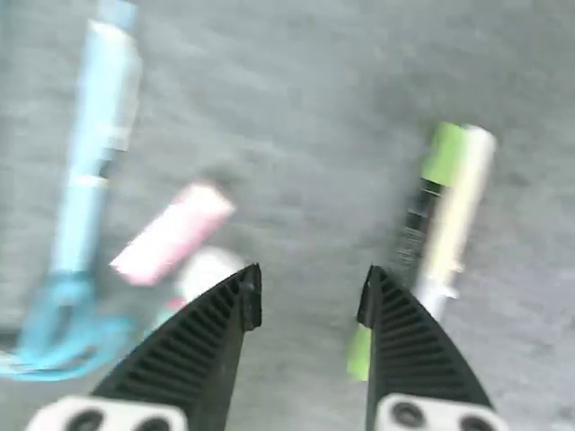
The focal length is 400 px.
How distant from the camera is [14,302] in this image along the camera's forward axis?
0.677 ft

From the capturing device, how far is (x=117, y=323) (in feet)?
0.695

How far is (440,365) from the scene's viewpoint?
88 mm

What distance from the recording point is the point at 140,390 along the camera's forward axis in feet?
0.259

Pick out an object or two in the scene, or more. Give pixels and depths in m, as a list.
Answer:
- blue pen (94, 162): 0.183 m
- glue stick (205, 270): 0.195 m
- green marker (442, 160): 0.185 m
- pink eraser (172, 233): 0.195 m

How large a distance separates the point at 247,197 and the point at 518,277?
0.479 ft

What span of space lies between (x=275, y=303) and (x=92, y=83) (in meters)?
0.133

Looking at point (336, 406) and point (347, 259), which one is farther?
point (336, 406)

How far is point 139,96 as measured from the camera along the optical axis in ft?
0.572

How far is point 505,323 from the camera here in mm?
221

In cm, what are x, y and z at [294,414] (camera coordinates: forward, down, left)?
(23.9, 11.7, 0.1)

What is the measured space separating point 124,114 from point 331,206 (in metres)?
0.102

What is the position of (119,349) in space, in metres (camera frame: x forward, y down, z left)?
(0.218, 0.072, 0.095)

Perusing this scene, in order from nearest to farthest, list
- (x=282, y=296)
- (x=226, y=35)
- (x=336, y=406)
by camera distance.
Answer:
(x=226, y=35) → (x=282, y=296) → (x=336, y=406)

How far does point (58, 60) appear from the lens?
16.8 cm

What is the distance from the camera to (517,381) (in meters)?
0.236

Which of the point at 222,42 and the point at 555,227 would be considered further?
the point at 555,227

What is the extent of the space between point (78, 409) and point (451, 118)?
0.172 m
